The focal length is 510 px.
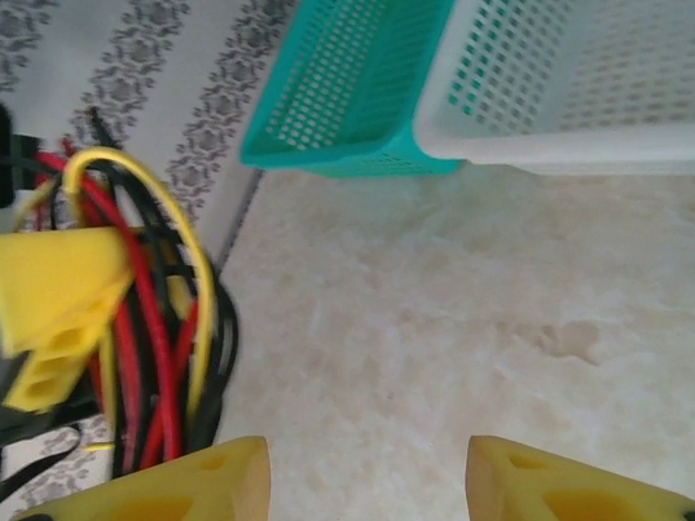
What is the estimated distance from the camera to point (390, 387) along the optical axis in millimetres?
423

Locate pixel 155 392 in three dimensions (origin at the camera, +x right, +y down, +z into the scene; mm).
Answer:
(-52, 36, 140)

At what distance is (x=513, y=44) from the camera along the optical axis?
382 millimetres

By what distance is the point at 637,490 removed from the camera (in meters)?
0.07

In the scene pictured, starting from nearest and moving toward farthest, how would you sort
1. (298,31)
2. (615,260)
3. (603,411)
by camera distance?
(603,411) → (615,260) → (298,31)

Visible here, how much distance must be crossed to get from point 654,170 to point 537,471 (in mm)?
312

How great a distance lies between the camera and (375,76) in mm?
608

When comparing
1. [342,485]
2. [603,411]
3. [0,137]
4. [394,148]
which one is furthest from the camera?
[342,485]

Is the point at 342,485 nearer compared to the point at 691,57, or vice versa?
the point at 691,57

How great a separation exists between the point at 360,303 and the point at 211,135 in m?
0.42

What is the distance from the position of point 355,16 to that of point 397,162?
0.28 meters

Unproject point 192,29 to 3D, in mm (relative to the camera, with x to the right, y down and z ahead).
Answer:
(-222, -331, 738)

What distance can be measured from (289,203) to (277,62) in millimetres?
171

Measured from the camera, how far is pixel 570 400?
31.1 centimetres

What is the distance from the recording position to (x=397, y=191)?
1.673 feet

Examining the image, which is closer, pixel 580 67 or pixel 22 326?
pixel 22 326

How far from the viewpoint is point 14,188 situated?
0.665 feet

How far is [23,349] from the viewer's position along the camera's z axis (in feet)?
0.44

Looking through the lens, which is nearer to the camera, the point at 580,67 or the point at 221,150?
the point at 580,67

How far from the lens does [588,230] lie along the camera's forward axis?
345 mm

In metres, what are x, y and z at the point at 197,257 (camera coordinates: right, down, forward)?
(-0.040, -0.001, 0.138)

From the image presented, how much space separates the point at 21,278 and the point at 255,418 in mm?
439

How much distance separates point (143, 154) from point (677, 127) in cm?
66.5
